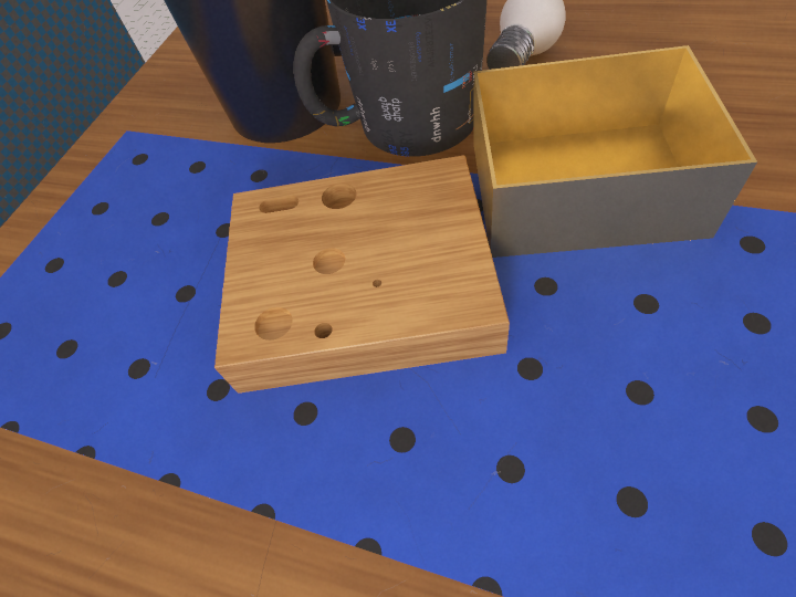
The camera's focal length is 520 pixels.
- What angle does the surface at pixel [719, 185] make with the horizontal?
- 90 deg.
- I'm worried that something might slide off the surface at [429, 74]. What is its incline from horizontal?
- 87 deg.
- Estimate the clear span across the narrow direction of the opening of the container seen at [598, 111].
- 9 centimeters.
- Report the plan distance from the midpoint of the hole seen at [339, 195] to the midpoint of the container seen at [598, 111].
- 14 centimeters.
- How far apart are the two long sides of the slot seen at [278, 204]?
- 1 centimeter.
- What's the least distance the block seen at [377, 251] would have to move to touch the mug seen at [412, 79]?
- 4 centimeters.
